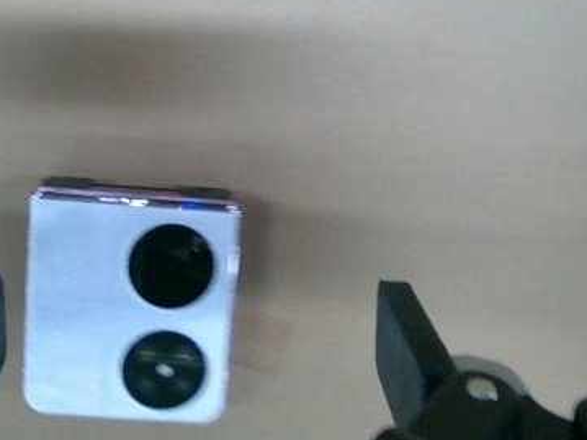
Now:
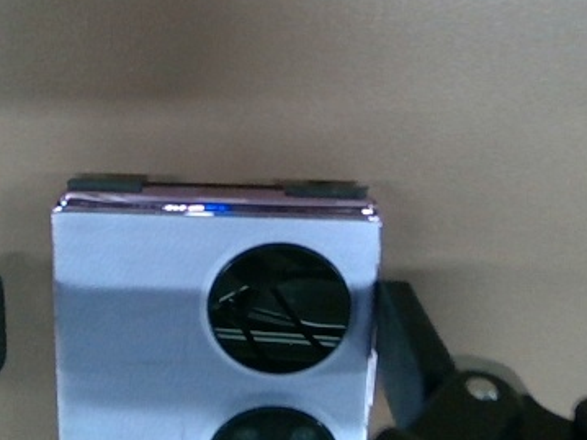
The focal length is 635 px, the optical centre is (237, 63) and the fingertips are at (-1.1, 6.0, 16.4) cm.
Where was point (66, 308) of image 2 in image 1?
[35, 262]
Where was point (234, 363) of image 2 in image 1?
[141, 301]
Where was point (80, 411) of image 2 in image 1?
[42, 331]
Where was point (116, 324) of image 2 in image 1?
[67, 273]
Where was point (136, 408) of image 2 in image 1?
[77, 329]
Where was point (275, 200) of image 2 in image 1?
[173, 197]
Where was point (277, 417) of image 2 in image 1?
[166, 337]
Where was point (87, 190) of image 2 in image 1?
[55, 186]
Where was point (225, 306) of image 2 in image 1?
[137, 263]
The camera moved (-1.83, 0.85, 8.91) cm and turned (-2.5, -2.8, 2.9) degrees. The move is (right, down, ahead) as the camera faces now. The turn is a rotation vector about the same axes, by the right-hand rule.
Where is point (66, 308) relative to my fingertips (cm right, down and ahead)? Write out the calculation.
Match in image 1: (35, 262)
Lens distortion: small
With the camera's turn undone = (35, 262) rotated by (2.5, 2.8, -2.9) degrees = (80, 238)
Disparity in y = 238 - 308 = -70 px
Pixels from centre = 238 - 63 = 175 px
Depth = (focal length * move down - pixels from centre * move ahead) / disparity = (635 * 0.85 - 175 * 8.91) / (-70) = (539.75 - 1559.25) / (-70) = -1019.5 / (-70) = 14.6 cm
Right of the camera = (x - centre x) * depth / focal length = (66 - 237) * 14.6 / 635 = -3.9 cm
Down from the camera = (y - centre y) * depth / focal length = (308 - 63) * 14.6 / 635 = 5.6 cm
Offset = (right, down, depth) - fingertips = (-3.9, 5.6, 14.6) - (-1.1, 6.0, 16.4) = (-2.8, -0.4, -1.8) cm
Would the fingertips close on that exact spot? maybe
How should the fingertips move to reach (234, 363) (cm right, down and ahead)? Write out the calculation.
Match in image 1: (141, 301)
Lens distortion: small
With the camera's turn undone = (141, 301) rotated by (2.5, 2.8, -2.9) degrees = (185, 272)
Disparity in y = 272 - 363 = -91 px
Pixels from centre = 272 - 63 = 209 px
Depth = (focal length * move down - pixels from centre * move ahead) / disparity = (635 * 0.85 - 209 * 8.91) / (-91) = (539.75 - 1862.19) / (-91) = -1322.44 / (-91) = 14.5 cm
Right of the camera = (x - centre x) * depth / focal length = (234 - 237) * 14.5 / 635 = -0.1 cm
Down from the camera = (y - centre y) * depth / focal length = (363 - 63) * 14.5 / 635 = 6.9 cm
Offset = (right, down, depth) - fingertips = (-0.1, 6.9, 14.5) - (-1.1, 6.0, 16.4) = (1.0, 0.9, -1.9) cm
Would the fingertips close on that exact spot? yes
